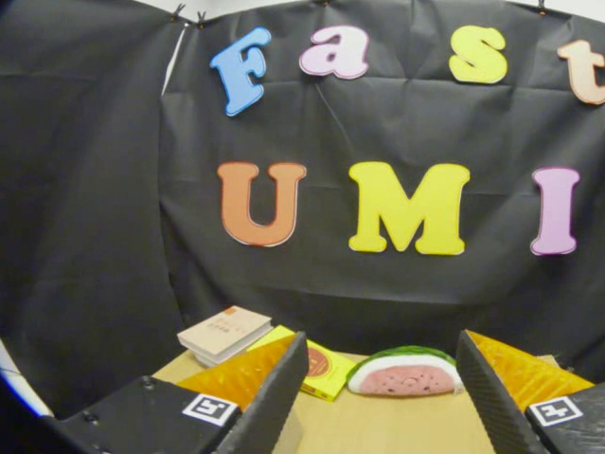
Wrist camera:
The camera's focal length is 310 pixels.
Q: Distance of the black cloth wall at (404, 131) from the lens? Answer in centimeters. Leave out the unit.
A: 82.7
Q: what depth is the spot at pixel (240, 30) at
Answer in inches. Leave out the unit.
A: 40.9
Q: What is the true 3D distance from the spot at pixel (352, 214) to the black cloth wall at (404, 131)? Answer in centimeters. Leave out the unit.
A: 32.9
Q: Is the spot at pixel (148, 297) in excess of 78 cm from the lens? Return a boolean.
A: true
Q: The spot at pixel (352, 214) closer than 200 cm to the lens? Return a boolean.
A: true
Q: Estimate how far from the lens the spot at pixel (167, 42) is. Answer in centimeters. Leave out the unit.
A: 105.1
